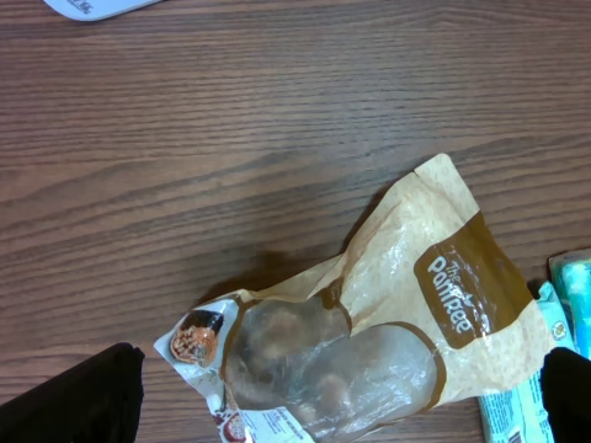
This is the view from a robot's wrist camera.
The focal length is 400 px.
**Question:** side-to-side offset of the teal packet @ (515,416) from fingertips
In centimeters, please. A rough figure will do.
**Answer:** Estimate: 11 centimeters right.

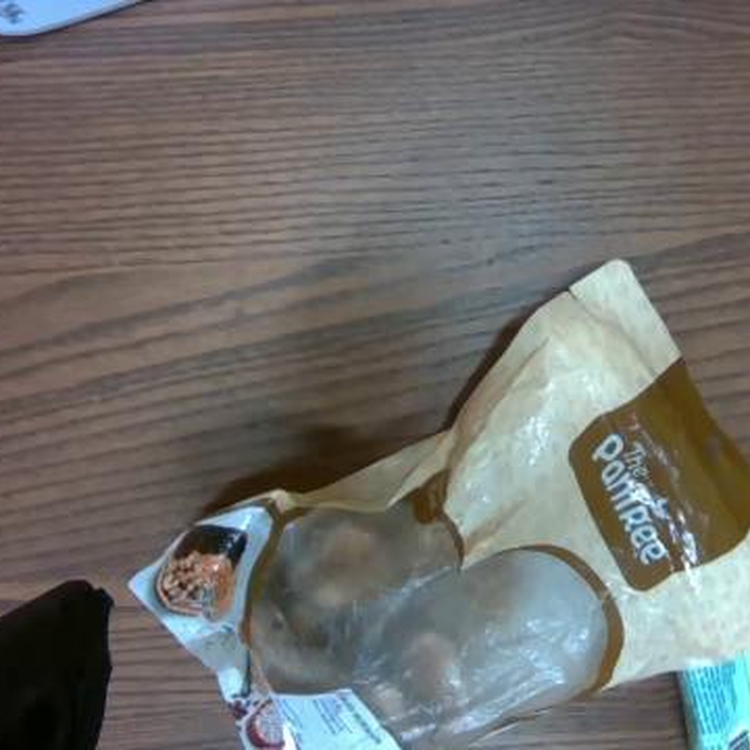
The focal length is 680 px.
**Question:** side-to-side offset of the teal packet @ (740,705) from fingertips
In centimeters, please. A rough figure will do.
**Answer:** Estimate: 11 centimeters right.

